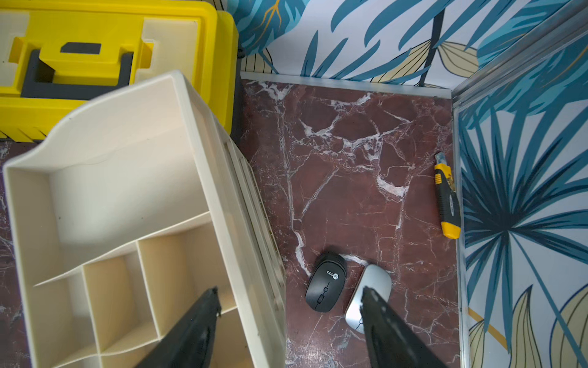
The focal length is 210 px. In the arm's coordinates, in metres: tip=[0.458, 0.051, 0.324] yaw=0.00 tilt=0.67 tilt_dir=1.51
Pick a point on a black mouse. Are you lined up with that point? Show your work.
Black mouse: at (326, 285)
Going straight down, the gripper lands at: (282, 245)
Error right in the image ~ 0.076 m
Error up in the image ~ -0.062 m
Image right, in the arm's axes = (cos(yaw), sin(yaw)) = (cos(0.00), sin(0.00)) = (1.000, 0.000)
Image up, in the arm's axes = (-sin(yaw), cos(yaw)) = (0.000, 1.000)
Move = error right * image right + error up * image up = 0.076 * (1.000, 0.000) + (-0.062) * (0.000, 1.000) = (0.076, -0.062) m
Goal = tip + move = (0.458, 0.051) + (0.076, -0.062) = (0.534, -0.011) m
Distance to move = sqrt(0.076**2 + (-0.062)**2) = 0.098 m
Lined up (within 0.02 m)? 0.098 >= 0.02, so no
